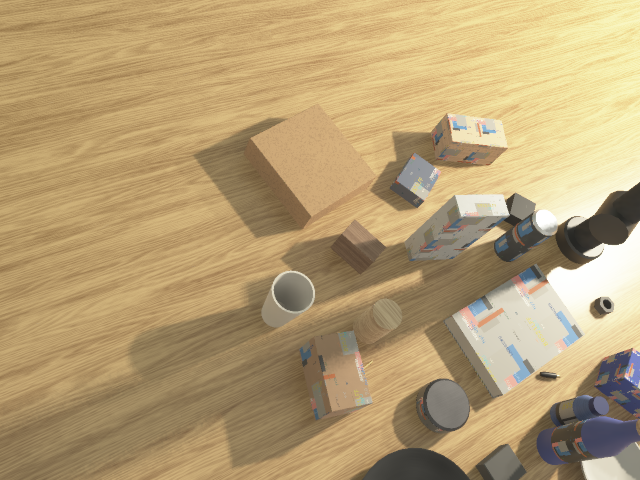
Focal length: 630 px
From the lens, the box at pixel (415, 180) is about 1.200 meters away.
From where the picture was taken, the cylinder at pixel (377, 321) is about 0.989 meters away.
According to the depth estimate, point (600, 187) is 1.398 meters from the camera.
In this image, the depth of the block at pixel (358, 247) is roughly 1.066 meters.
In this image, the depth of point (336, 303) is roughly 1.077 meters.
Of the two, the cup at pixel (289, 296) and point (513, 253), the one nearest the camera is the cup at pixel (289, 296).
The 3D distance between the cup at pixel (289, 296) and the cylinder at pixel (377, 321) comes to 0.146 meters.
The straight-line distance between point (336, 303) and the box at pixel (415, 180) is 0.296 meters.
